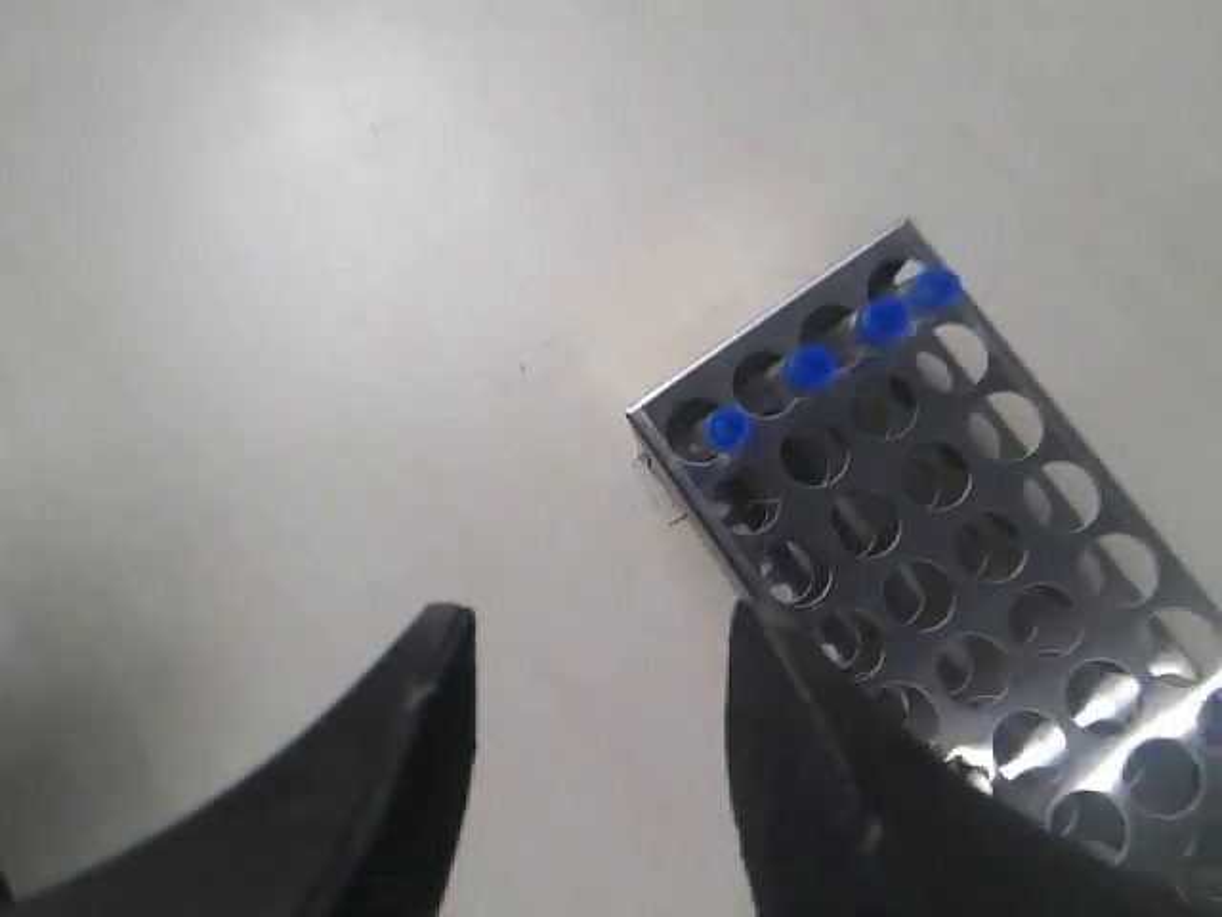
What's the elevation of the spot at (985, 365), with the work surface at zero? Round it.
It's 8 cm up.
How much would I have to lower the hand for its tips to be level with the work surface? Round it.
I'd estimate 25 cm.
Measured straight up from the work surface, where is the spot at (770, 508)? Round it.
Its height is 8 cm.
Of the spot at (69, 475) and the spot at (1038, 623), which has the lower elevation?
It's the spot at (69, 475).
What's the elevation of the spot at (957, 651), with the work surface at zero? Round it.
Its height is 8 cm.
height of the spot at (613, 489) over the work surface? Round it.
It's 0 cm up.
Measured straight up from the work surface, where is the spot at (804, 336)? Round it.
Its height is 8 cm.
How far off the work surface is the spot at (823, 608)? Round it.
It's 8 cm up.
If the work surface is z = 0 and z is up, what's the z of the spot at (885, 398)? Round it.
Its height is 8 cm.
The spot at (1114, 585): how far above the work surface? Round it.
It's 8 cm up.
